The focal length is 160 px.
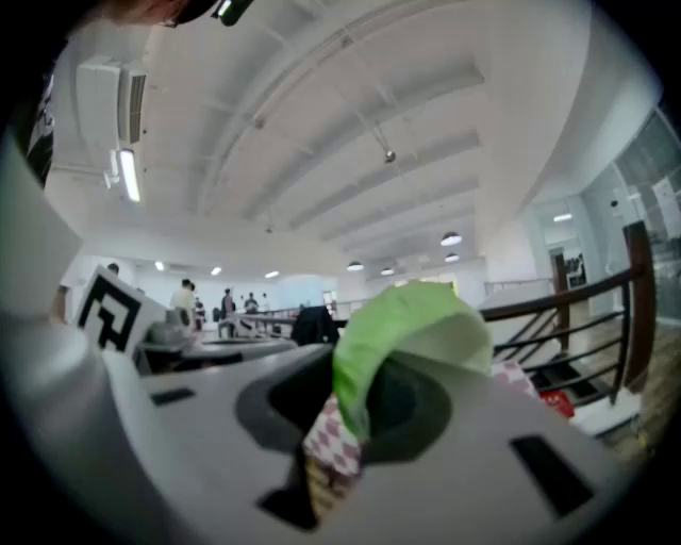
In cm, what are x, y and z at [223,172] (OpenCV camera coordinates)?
(-216.7, -174.1, 224.7)

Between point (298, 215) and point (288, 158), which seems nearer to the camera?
point (288, 158)

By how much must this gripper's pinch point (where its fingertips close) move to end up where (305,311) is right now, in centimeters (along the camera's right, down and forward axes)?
(-30.6, 29.6, 117.5)

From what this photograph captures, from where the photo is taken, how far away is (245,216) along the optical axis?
400.7 centimetres

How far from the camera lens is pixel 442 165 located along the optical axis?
2918 mm

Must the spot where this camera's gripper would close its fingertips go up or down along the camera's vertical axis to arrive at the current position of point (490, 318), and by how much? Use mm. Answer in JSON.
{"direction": "down", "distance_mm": 218}

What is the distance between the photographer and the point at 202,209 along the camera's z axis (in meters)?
3.04

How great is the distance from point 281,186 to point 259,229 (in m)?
2.00

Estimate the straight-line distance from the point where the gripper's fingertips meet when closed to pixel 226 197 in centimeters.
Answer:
434.2

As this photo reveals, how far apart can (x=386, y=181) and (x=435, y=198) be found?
1.76 metres

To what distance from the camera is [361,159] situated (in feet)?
9.49

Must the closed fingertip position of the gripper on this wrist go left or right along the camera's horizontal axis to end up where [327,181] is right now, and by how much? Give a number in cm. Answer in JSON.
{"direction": "left", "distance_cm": 37.9}

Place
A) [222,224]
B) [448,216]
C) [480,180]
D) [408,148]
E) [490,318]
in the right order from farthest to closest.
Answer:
1. [448,216]
2. [222,224]
3. [480,180]
4. [408,148]
5. [490,318]

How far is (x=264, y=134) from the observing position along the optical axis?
1915 mm

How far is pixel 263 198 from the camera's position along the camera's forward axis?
3.54m

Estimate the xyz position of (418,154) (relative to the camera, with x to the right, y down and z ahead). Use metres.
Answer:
(1.557, -2.378, 2.747)

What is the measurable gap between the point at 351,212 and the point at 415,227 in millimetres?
2340

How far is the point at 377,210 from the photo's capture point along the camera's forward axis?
4.85m

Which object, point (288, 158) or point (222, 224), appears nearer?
point (288, 158)

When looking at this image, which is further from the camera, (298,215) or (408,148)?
(298,215)

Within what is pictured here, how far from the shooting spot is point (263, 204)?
371.5 cm

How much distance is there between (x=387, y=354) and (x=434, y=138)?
3.74 meters

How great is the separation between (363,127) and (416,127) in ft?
3.17

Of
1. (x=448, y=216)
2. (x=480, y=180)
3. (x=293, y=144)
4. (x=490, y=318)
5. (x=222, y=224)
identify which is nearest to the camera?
(x=490, y=318)

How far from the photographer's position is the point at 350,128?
7.000 feet

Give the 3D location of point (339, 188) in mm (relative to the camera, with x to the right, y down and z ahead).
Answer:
(-97, -2039, 3826)

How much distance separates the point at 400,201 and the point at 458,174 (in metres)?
1.77
